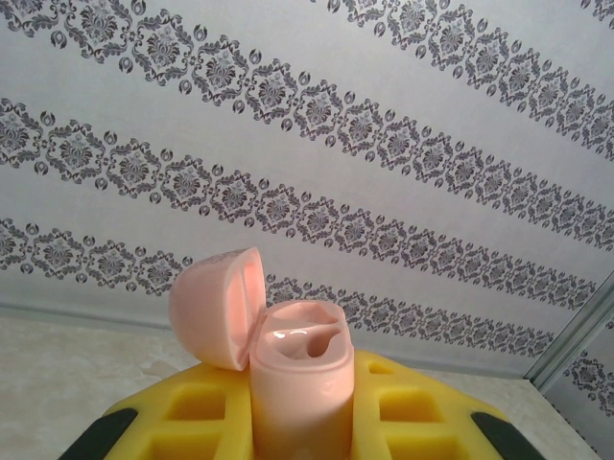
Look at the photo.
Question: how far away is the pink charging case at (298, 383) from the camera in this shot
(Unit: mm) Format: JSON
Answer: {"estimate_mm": 66}

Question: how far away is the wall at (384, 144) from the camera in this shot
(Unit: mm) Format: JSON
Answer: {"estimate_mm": 490}

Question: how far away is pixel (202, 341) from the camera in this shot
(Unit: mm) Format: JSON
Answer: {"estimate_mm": 74}

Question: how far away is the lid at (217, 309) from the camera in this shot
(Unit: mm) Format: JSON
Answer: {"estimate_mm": 72}

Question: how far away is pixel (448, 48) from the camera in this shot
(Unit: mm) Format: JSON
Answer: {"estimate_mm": 449}

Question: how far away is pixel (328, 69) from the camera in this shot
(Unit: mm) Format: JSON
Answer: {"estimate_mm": 429}

